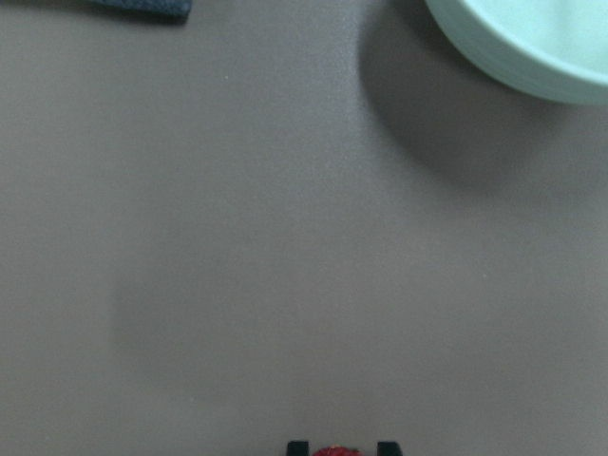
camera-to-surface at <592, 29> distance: 17 centimetres
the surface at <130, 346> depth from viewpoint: 18 centimetres
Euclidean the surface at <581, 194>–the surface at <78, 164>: 21 centimetres
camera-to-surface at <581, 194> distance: 18 centimetres
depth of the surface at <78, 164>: 18 centimetres
